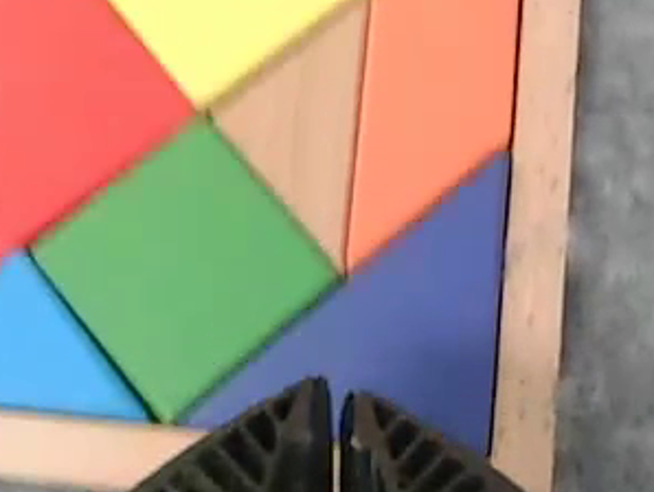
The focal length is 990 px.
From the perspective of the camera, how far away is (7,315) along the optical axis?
0.530 ft

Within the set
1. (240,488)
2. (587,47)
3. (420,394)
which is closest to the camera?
(240,488)

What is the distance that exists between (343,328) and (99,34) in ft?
0.214

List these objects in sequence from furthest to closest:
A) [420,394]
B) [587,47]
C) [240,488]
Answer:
[587,47]
[420,394]
[240,488]

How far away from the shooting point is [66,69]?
0.170 metres

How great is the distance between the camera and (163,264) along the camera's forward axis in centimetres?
16.2

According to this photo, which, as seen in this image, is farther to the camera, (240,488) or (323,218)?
(323,218)

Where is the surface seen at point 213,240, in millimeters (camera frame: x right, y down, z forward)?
(-18, -1, 162)

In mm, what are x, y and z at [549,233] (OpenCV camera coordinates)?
(36, -2, 161)

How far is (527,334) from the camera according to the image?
6.22 inches

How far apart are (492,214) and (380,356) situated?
30 millimetres

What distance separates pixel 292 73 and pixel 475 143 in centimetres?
3.3

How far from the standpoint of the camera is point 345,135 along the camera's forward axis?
0.543 ft

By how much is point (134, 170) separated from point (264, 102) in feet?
0.079

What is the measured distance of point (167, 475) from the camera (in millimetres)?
107

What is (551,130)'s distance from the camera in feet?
0.543

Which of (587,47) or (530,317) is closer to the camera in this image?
(530,317)

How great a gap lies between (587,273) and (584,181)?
0.017m

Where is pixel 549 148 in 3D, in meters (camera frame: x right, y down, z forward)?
(0.037, -0.016, 0.165)

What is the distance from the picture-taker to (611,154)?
0.572 ft

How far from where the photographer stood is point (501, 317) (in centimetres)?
15.9

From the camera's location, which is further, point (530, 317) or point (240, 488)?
point (530, 317)
